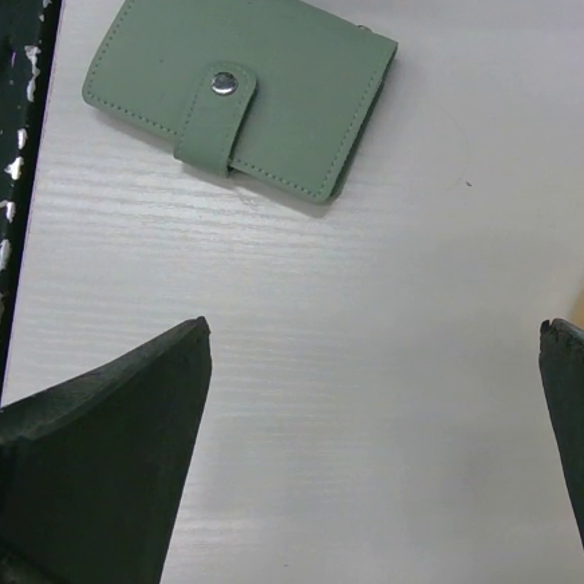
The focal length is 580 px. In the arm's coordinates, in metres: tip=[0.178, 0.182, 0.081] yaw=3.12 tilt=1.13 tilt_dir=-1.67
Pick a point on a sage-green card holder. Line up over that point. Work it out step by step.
Sage-green card holder: pixel (229, 68)
Spot straight below the gripper: (345, 353)
Gap right in the image ≈ -0.048 m
Gap up in the image ≈ 0.106 m
Image right, in the arm's axes = (cos(yaw), sin(yaw)) = (cos(3.12), sin(3.12)) = (-1.000, 0.022)
Image up, in the arm's axes = (-sin(yaw), cos(yaw)) = (-0.022, -1.000)
Move = gap right × image right + gap up × image up = -0.048 × (-1.000, 0.022) + 0.106 × (-0.022, -1.000) = (0.046, -0.107) m
Target = tip + move = (0.178, 0.182) + (0.046, -0.107) = (0.224, 0.075) m
Distance to move = √(0.046² + (-0.107)²) = 0.116 m
Lined up before the move (within 0.02 m)? 0.116 ≥ 0.02, so no
